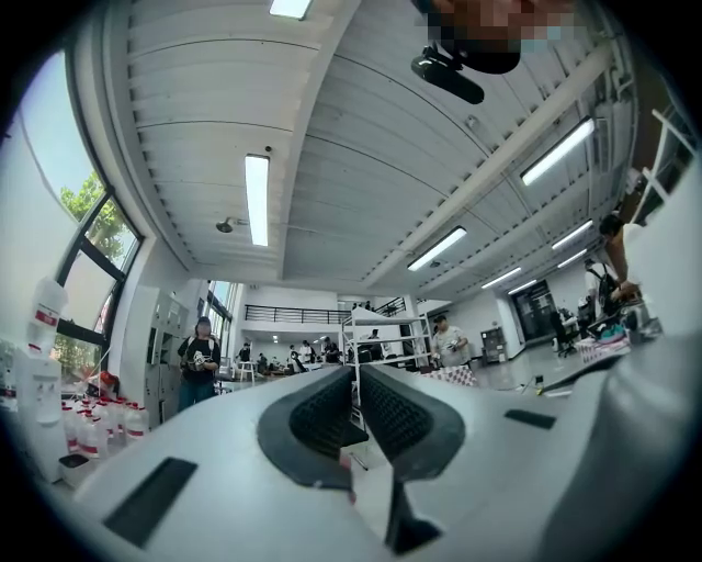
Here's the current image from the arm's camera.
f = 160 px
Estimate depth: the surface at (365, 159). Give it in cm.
146.1 cm
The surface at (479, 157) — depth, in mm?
1349 mm
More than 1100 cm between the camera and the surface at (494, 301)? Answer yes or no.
no
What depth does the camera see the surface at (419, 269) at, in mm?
3748 mm
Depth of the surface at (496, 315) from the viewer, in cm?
455.1 cm
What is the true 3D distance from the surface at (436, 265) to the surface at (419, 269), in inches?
34.2 in
